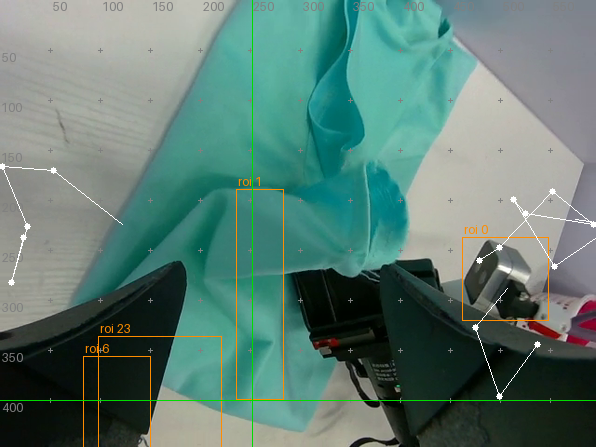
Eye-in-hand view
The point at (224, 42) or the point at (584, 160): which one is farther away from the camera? The point at (584, 160).
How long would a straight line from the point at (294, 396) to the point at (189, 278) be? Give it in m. About 0.176 m.
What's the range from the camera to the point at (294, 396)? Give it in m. About 0.346 m.
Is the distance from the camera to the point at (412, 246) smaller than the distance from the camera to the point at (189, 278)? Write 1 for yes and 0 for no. 0
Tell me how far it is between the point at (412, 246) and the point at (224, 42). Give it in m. About 0.294 m.
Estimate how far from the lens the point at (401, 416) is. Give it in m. About 0.284 m.
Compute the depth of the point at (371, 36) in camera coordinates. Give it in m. About 0.304 m.
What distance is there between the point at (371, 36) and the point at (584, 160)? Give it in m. About 0.672 m.
